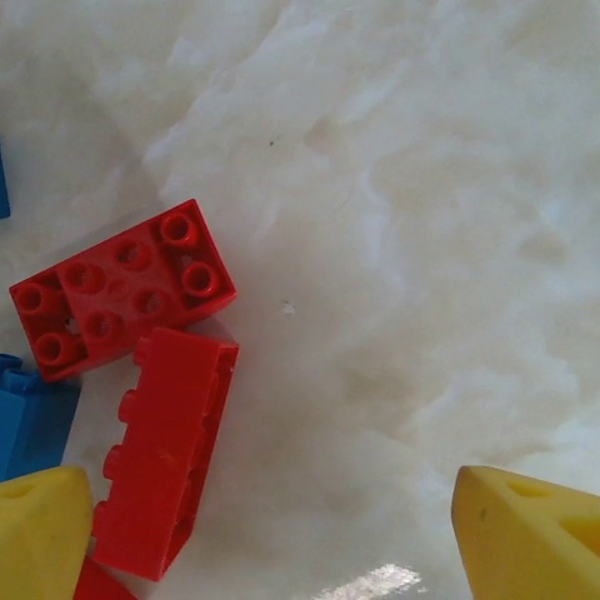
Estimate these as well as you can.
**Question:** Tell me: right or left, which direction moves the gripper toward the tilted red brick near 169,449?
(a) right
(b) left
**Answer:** b

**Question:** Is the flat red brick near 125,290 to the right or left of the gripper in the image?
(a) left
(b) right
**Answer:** a

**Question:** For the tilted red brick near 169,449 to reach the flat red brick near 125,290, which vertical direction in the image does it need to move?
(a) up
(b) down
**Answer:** a

